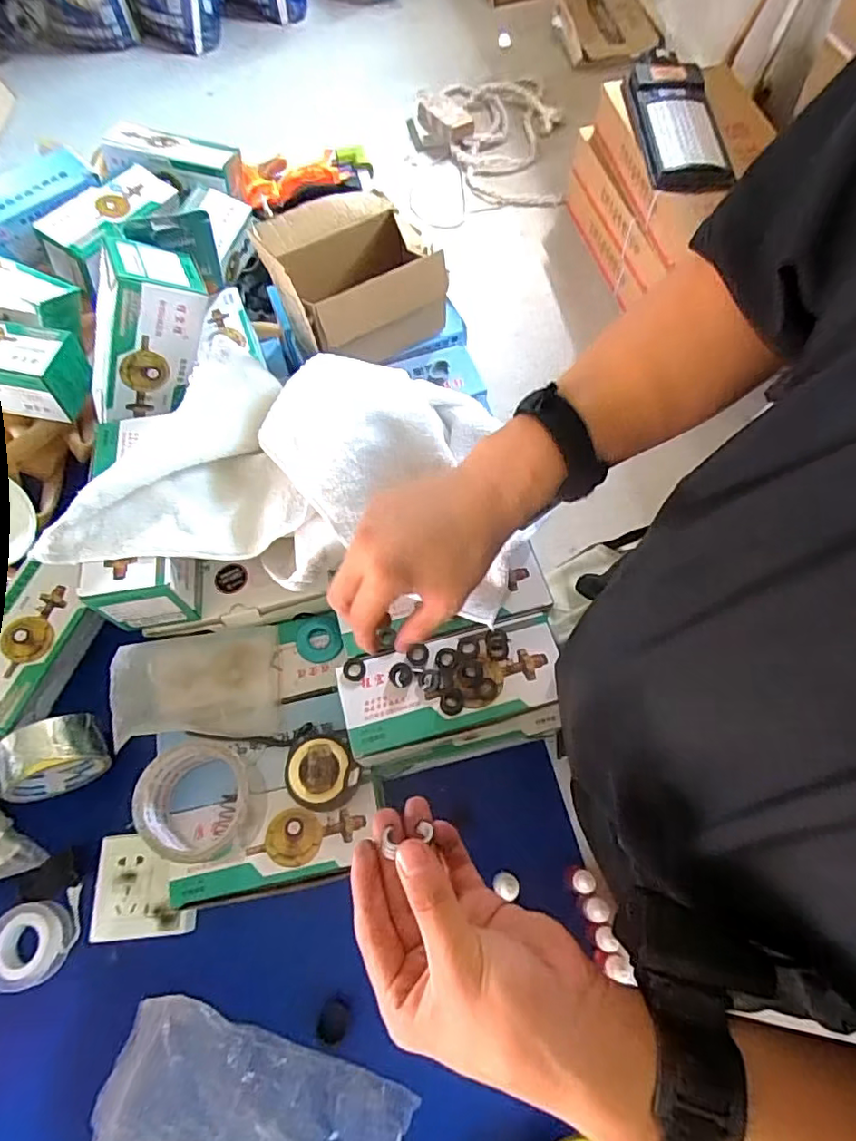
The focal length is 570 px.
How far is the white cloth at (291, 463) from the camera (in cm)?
49.9
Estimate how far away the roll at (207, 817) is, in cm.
46.9
